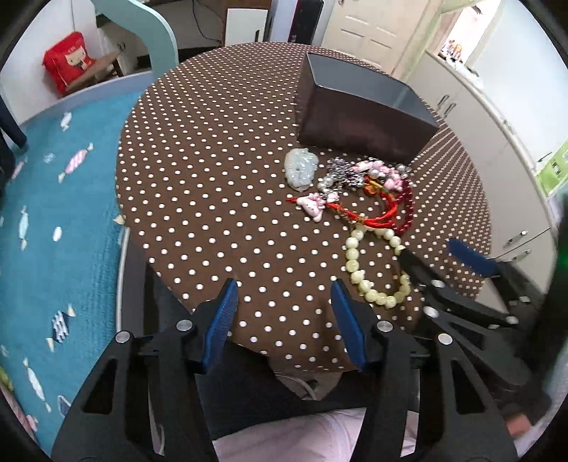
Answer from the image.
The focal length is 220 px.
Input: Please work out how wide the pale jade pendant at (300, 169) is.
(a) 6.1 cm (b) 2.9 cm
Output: b
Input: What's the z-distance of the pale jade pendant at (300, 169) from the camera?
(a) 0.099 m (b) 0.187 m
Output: b
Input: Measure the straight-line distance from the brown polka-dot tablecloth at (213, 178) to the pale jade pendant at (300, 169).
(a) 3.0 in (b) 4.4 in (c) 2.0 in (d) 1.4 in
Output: a
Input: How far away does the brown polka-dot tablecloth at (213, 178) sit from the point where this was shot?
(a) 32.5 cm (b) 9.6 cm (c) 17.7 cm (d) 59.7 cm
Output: c
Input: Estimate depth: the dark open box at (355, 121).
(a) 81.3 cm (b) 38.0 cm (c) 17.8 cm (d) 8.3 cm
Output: c
